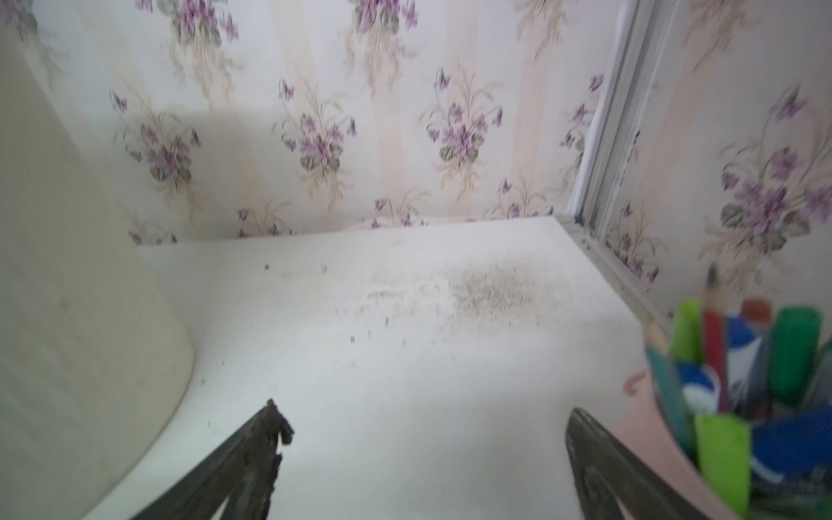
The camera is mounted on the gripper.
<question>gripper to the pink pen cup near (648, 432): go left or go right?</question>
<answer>Right.</answer>
